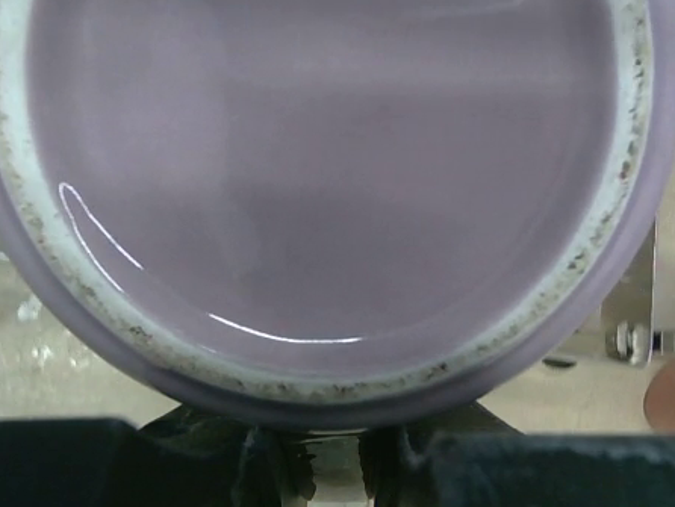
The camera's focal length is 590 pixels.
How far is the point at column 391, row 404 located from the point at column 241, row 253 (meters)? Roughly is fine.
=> Roughly 0.03 m.
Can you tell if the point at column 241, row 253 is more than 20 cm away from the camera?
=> No.
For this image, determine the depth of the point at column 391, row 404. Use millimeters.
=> Roughly 71 mm.
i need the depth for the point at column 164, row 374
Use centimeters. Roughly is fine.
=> Roughly 7 cm.
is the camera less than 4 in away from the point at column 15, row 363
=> No.
